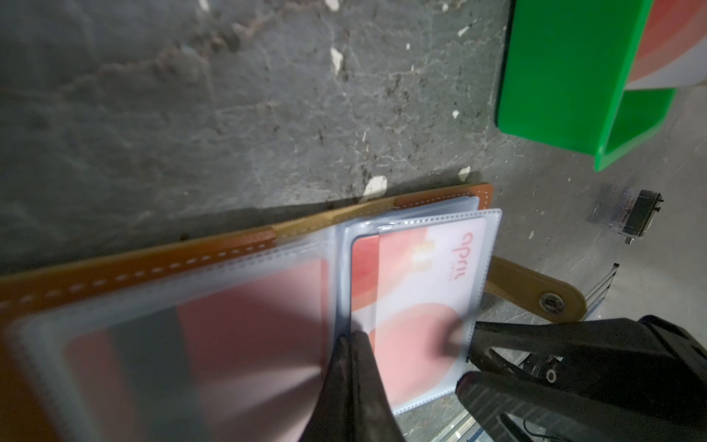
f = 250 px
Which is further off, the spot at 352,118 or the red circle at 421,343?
It would be the red circle at 421,343.
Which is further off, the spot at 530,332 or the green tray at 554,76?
It would be the spot at 530,332.
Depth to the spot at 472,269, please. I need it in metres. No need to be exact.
I'd say 0.10 metres.
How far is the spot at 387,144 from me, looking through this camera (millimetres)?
The depth is 84 millimetres.
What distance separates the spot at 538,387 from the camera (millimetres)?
That's 91 millimetres.
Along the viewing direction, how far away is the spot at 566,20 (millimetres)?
Somewhere near 83 millimetres.
